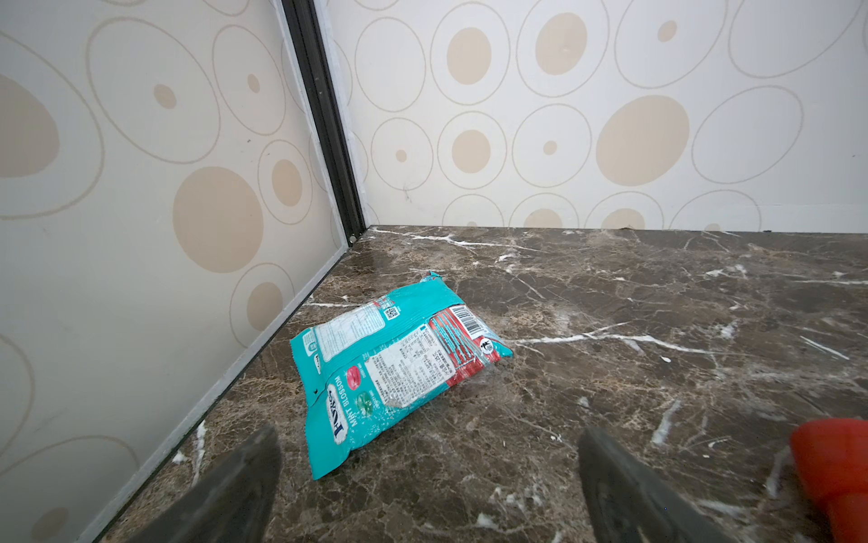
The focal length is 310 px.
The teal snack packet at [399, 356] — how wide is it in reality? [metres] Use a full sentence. In reality, the teal snack packet at [399, 356] is 0.150 m wide.
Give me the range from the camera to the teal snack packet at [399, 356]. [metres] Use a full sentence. In camera coordinates, the teal snack packet at [399, 356] has a depth of 0.244 m.
